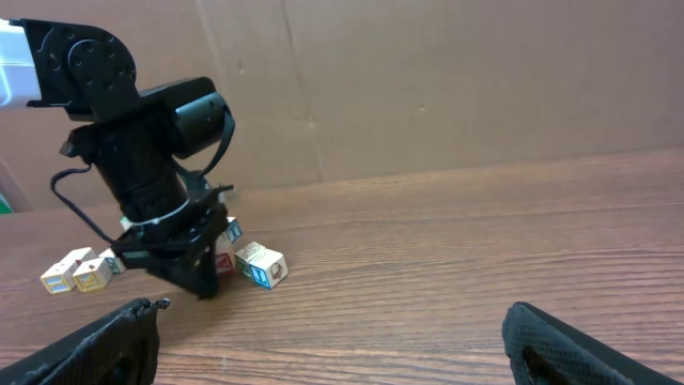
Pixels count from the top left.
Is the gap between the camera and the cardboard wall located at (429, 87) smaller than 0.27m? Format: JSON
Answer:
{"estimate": false}
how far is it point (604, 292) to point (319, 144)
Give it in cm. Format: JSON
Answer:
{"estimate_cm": 45.6}
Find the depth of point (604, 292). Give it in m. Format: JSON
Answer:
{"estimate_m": 0.308}
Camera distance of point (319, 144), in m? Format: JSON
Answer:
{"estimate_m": 0.628}
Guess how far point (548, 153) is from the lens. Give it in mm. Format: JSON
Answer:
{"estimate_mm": 572}
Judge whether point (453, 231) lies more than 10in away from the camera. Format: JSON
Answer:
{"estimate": true}
